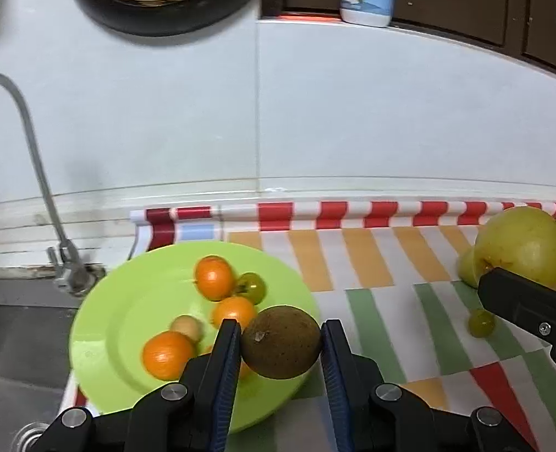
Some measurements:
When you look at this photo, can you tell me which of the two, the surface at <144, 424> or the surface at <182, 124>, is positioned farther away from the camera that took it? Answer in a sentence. Of the pair the surface at <144, 424> and the surface at <182, 124>, the one farther out is the surface at <182, 124>.
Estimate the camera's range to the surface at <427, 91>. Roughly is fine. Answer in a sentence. Relative to the camera, the surface at <427, 91> sits at a depth of 36 cm.
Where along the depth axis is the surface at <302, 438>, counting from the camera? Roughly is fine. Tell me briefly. The depth at the surface at <302, 438> is 20 cm.
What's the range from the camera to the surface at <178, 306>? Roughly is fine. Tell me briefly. The surface at <178, 306> is at a depth of 30 cm.
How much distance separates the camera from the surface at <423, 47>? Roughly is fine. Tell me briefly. The surface at <423, 47> is at a depth of 33 cm.
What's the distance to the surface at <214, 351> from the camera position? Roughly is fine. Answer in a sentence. From the lens, the surface at <214, 351> is about 10 cm away.
